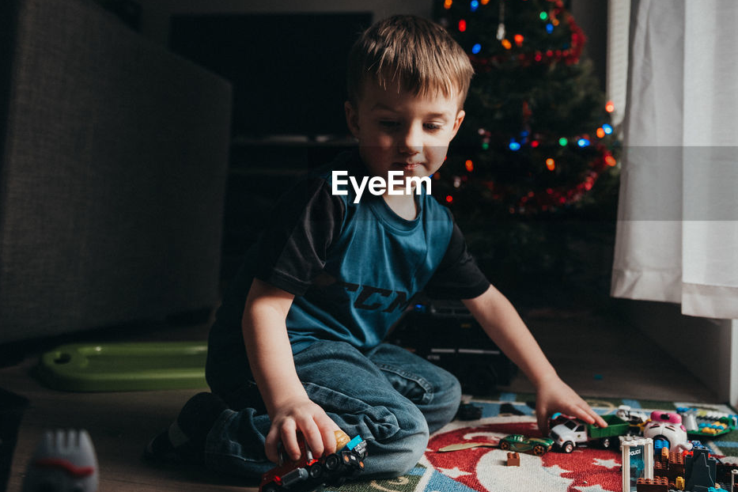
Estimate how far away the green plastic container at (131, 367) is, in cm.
114.9
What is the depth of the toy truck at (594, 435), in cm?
82.0
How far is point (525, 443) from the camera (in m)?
0.800
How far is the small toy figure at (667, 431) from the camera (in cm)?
77.3
